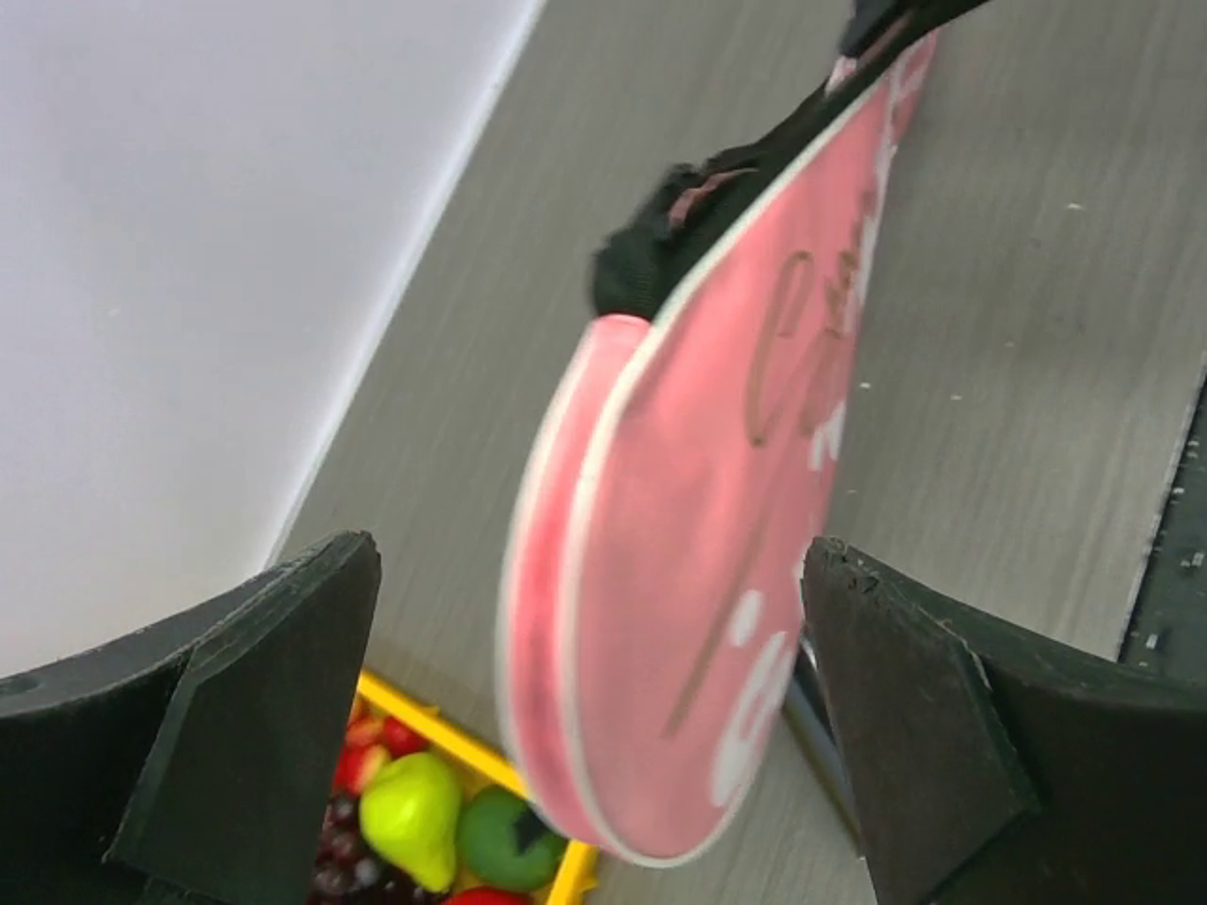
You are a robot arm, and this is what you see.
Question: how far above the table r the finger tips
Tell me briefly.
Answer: The drop is 39.1 cm.

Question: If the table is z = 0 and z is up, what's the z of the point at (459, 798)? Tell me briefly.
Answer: It's 5.5 cm up.

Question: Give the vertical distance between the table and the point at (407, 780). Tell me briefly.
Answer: Its height is 8.0 cm.

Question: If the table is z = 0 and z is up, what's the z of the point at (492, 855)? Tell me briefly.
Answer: Its height is 6.2 cm.

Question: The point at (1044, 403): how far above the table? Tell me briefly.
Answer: Its height is 0.0 cm.

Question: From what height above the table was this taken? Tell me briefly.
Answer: The camera is at 52.0 cm.

